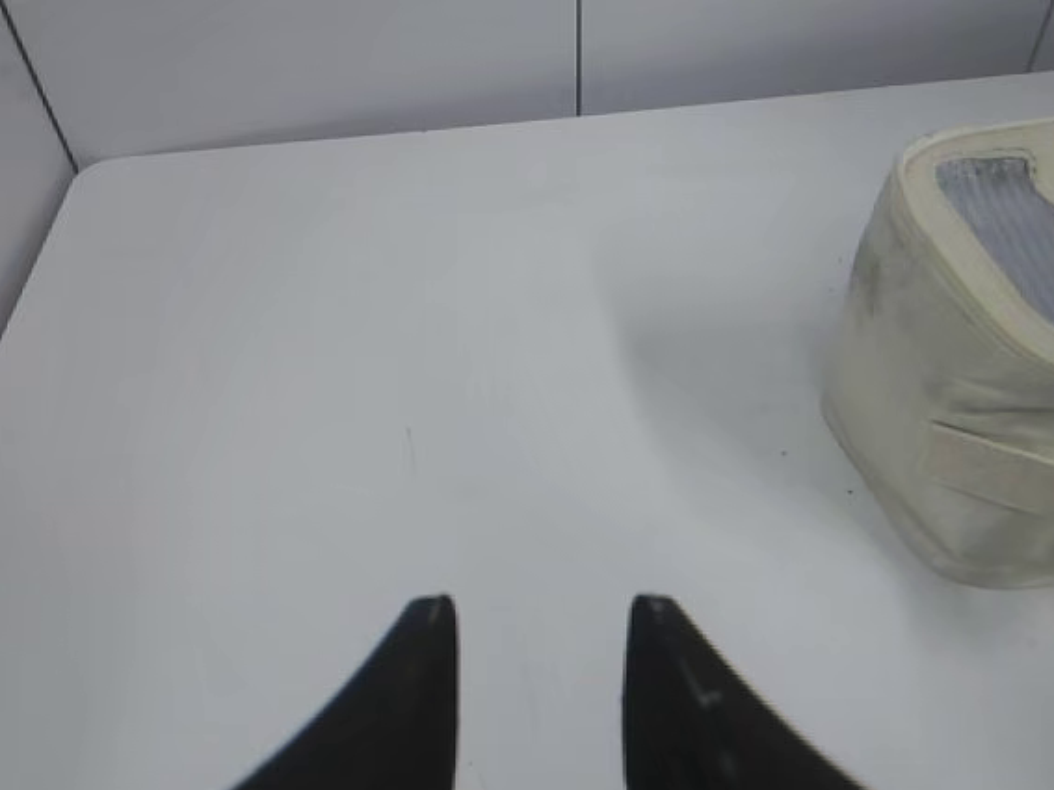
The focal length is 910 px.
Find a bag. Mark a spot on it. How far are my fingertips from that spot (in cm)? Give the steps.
Where the fingertips would meet: at (537, 685), depth: about 12.0 cm
Bag: at (980, 372), depth: about 33.0 cm
Ahead = object depth - fingertip depth = 33.0 - 12.0 = 21.0 cm
Right of the fingertips: about 16.3 cm
Down from the fingertips: about -5.1 cm
Distance = sqrt(ahead^2 + right^2 + down^2) = sqrt(21.0^2 + 16.3^2 + (-5.1)^2) = 27.1 cm
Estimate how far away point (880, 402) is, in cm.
40.2
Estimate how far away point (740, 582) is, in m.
0.416
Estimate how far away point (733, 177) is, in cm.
63.9
